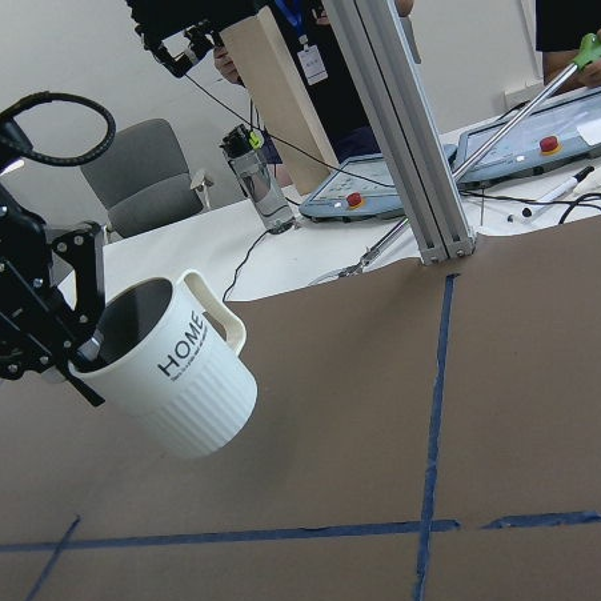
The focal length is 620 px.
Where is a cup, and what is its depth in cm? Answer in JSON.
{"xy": [177, 376], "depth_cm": 36.2}
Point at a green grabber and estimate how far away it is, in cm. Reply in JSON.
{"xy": [592, 49], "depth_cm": 114.8}
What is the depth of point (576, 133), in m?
1.04
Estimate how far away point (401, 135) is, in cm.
67.0
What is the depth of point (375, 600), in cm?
44.8
